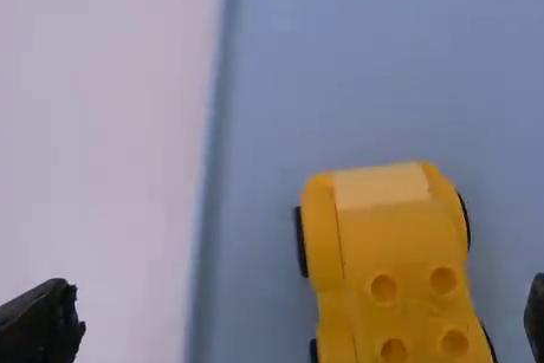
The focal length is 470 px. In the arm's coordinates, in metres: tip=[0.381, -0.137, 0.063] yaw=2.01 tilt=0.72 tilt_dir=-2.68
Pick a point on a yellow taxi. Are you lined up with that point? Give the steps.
Yellow taxi: at (397, 283)
Where the gripper would land if lowered vertically: (306, 286)
Gap right in the picture ≈ 0.026 m
Gap up in the picture ≈ 0.002 m
Picture right, in the arm's axes = (cos(yaw), sin(yaw)) = (cos(2.01), sin(2.01)) = (-0.425, 0.905)
Picture up, in the arm's axes = (-sin(yaw), cos(yaw)) = (-0.905, -0.425)
Move = gap right × picture right + gap up × picture up = 0.026 × (-0.425, 0.905) + 0.002 × (-0.905, -0.425) = (-0.013, 0.023) m
Target = tip + move = (0.381, -0.137) + (-0.013, 0.023) = (0.368, -0.114) m
Distance to move = √((-0.013)² + 0.023²) = 0.026 m
Lined up (within 0.02 m)? 0.026 ≥ 0.02, so no
